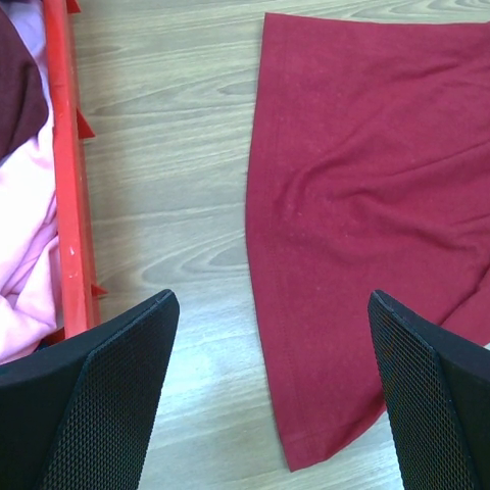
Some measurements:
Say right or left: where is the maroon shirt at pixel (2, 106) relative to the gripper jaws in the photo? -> Left.
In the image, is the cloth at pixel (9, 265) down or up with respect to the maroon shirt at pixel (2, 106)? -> Down.
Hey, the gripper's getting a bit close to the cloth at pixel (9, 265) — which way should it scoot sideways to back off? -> Right.
